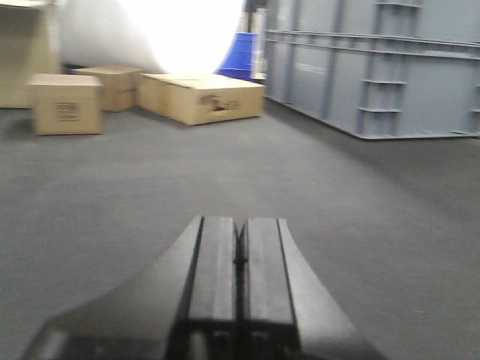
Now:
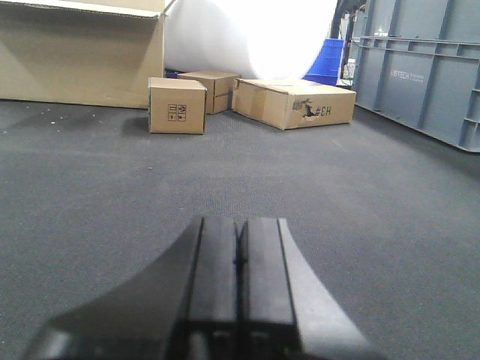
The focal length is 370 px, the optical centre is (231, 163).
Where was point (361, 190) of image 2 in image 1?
[259, 183]
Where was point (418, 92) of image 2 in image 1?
[320, 84]
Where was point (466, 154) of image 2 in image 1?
[362, 142]
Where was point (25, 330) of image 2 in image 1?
out of view
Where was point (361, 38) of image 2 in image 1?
[268, 32]
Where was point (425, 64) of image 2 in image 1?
[324, 56]
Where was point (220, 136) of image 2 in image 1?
[120, 136]
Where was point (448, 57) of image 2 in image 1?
[343, 49]
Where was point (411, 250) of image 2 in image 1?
hidden
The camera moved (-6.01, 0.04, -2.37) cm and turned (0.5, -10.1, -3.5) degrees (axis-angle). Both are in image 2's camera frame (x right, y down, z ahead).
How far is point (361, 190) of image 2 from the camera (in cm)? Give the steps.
Match in image 1: (259, 183)
Lens distortion: small
Corrected for the turn = (259, 183) rotated by (-0.5, 10.1, 3.5) degrees = (325, 191)
Shift in x = 325 - 361 = -36 px
Pixels from centre = 325 - 231 = 94 px
Depth = (focal length * move right - pixels from centre * move ahead) / shift = (370 * (-6.01) - 94 * (-2.37)) / (-36) = (-2223.7 - (-222.78)) / (-36) = -2000.92 / (-36) = 55.6 cm
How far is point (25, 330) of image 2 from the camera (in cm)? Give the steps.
Match in image 1: out of view, so can't triangulate
Depth by eye ≈ 26.2 cm
